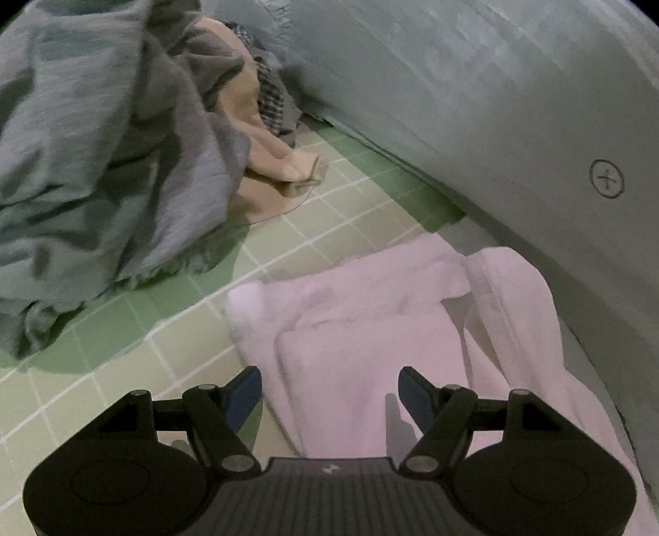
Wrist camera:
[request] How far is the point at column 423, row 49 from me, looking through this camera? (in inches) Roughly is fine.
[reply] 8 in.
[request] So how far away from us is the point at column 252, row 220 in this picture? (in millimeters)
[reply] 243 mm.
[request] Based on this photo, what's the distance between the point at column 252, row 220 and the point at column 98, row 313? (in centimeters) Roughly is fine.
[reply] 14 cm.
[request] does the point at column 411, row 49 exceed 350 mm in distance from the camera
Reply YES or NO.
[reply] NO.
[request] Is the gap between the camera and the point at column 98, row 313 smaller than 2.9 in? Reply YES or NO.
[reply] NO.
